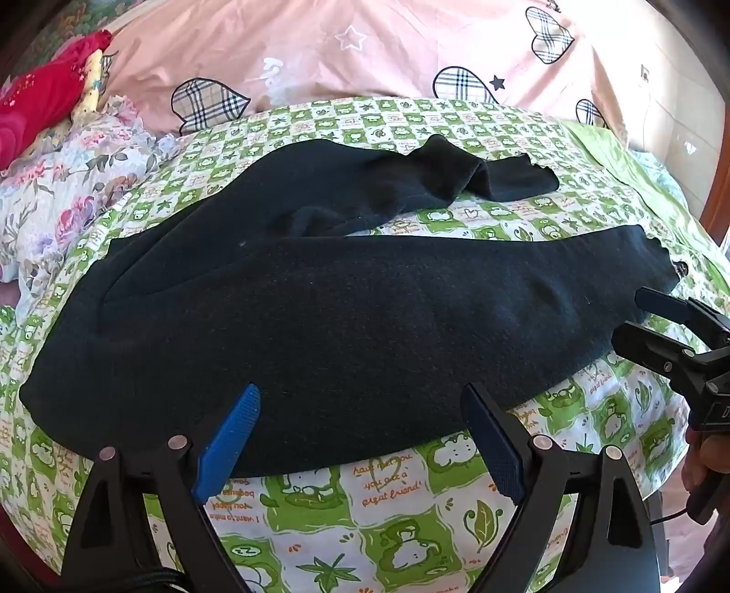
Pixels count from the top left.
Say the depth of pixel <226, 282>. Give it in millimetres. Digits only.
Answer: 192
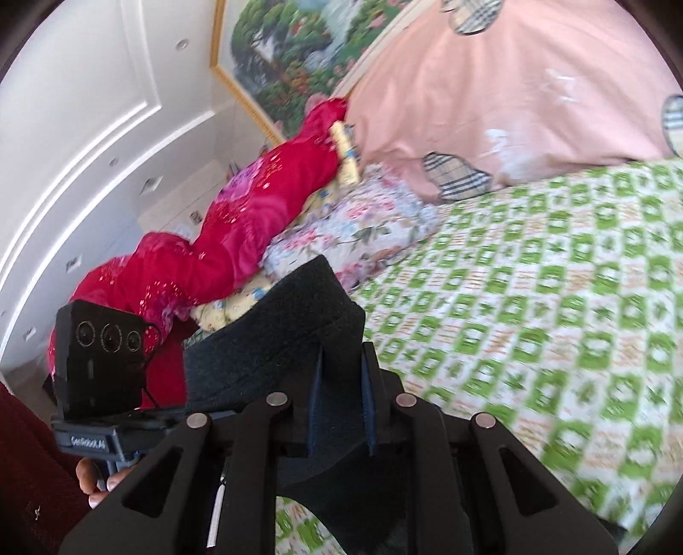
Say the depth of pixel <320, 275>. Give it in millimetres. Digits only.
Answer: 118
